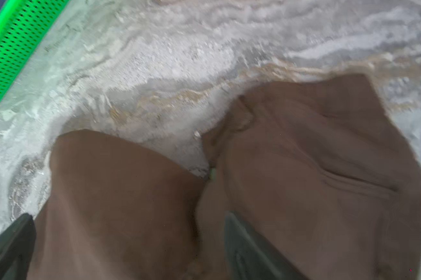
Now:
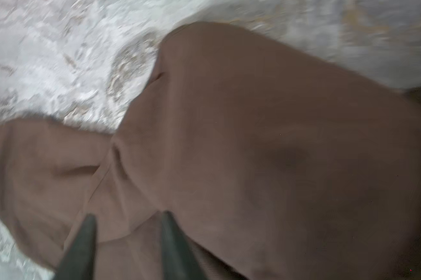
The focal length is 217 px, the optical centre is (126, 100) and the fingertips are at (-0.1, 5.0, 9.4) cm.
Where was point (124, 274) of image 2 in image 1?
out of view
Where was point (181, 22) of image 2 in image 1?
[41, 145]
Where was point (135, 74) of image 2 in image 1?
[25, 195]
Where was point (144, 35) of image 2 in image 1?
[22, 163]
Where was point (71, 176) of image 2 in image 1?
out of view
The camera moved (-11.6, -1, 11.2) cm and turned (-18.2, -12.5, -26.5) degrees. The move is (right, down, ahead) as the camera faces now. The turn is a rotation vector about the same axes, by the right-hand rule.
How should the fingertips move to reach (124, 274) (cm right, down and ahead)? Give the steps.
In image 1: out of view, so can't triangulate
Depth: about 26.2 cm
Right of the camera: about -0.2 cm
Down from the camera: about 19.7 cm
From the fingertips = (right, down, depth) - fingertips = (-0.2, 19.7, 26.2) - (-0.1, 5.0, 9.4) = (-0.1, 14.7, 16.8) cm
If I closed now, would that point be between the fingertips? no
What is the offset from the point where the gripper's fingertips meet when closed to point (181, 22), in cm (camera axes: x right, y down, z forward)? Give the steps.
In image 1: (41, 145)
Lens distortion: small
Corrected for the turn = (41, 145) rotated by (18.2, 12.5, 26.5) degrees = (95, 47)
Shift in x = 95 - 181 = -86 px
Pixels from centre = 95 - 126 = -31 px
Depth = (focal length * move right - pixels from centre * move ahead) / shift = (217 * (-11.6) - (-31) * 11.2) / (-86) = (-2517.2 - (-347.2)) / (-86) = -2170 / (-86) = 25.2 cm
Right of the camera: about 6.3 cm
Down from the camera: about -8.6 cm
From the fingertips = (right, down, depth) - fingertips = (6.3, -8.6, 25.2) - (-0.1, 5.0, 9.4) = (6.4, -13.6, 15.8) cm
If I closed now, would that point be between the fingertips? no
